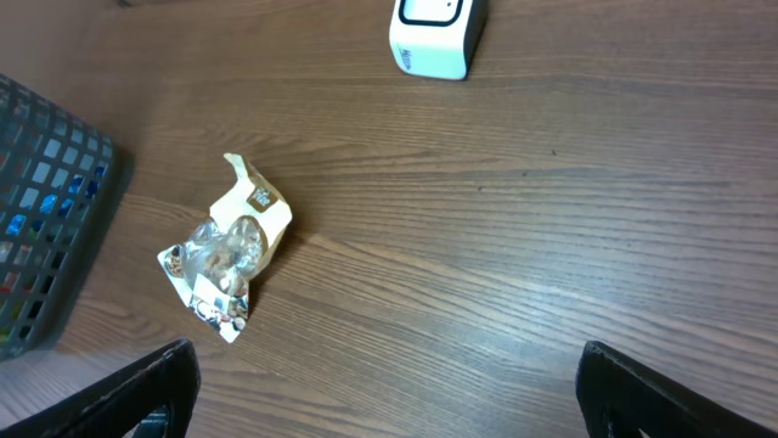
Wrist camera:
If the packet near (212, 263) were pulled directly toward the white barcode scanner, would it move to the right or left in the image?
right

If you swept your eyes up from the bottom edge of the picture, which of the packet near (212, 263) or the white barcode scanner would you come to first?
the packet

In the camera image, which way does the gripper travel when it goes straight from the white barcode scanner over to the packet near (212, 263): left or right?
left

